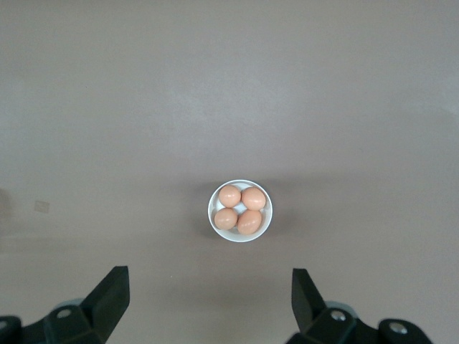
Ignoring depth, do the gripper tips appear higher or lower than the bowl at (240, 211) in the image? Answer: The gripper tips are lower in the image.
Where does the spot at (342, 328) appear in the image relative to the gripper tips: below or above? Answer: The spot at (342, 328) appears below the gripper tips in the image.
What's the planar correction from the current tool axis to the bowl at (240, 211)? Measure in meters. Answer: Move 0.032 metres to the right and 0.058 metres down.
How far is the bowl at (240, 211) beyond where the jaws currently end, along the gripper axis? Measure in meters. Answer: It's 0.375 metres.
